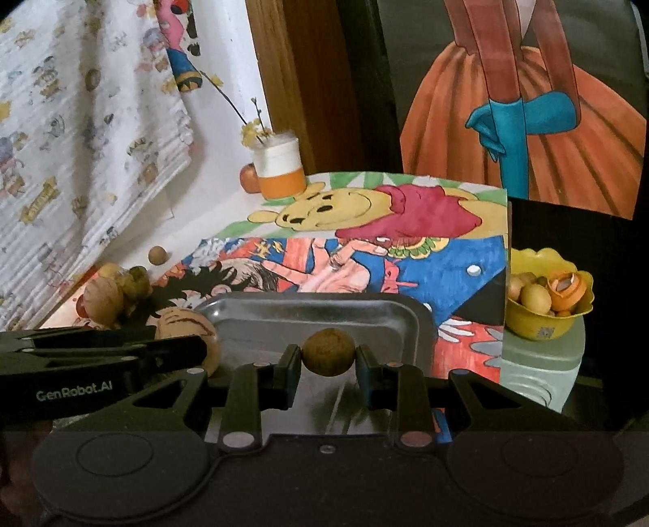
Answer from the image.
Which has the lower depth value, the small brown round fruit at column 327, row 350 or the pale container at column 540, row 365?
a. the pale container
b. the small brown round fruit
b. the small brown round fruit
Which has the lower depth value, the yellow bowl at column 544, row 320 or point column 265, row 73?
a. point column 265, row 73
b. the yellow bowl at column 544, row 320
b. the yellow bowl at column 544, row 320
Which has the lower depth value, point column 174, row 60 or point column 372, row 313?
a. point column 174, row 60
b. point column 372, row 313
b. point column 372, row 313
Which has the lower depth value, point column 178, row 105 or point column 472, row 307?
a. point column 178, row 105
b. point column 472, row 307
b. point column 472, row 307
